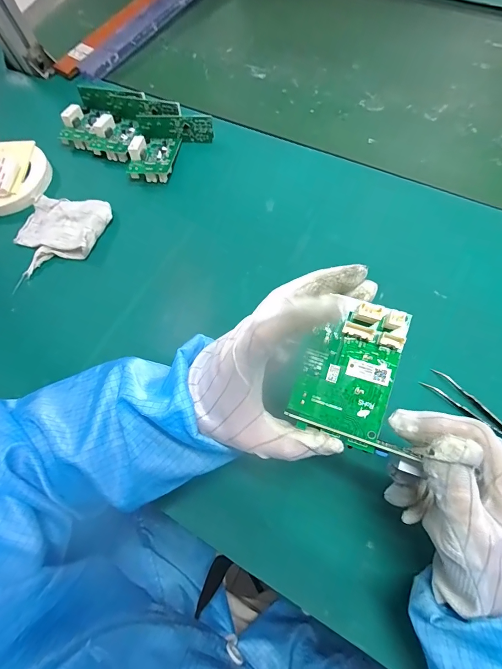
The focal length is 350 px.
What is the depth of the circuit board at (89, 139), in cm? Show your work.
Edge pixels: (61, 113), (133, 137)
Physical size ≈ 10.5 cm
Size in the image = √((133 − 61)² + (137 − 113)²) = 76 px
Depth = focal length × physical size ÷ size in the image = 350 × 10.5 ÷ 76 = 48.4 cm
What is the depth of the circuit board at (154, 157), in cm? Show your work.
Edge pixels: (127, 147), (180, 147)
Physical size ≈ 6.9 cm
Size in the image = 180 − 127 = 53 px
Depth = focal length × physical size ÷ size in the image = 350 × 6.9 ÷ 53 = 45.6 cm
